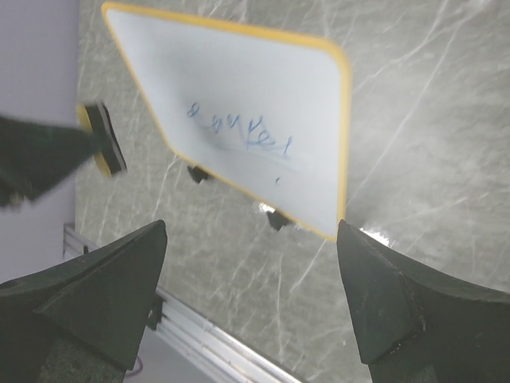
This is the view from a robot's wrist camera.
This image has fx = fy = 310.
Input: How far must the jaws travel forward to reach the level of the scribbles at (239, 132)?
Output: Approx. 16 centimeters.
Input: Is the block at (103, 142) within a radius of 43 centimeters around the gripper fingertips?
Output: Yes.
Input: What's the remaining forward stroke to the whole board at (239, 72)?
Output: Approx. 15 centimeters.
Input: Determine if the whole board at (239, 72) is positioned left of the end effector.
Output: Yes.
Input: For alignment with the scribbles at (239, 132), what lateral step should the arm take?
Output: 2 centimeters to the left.
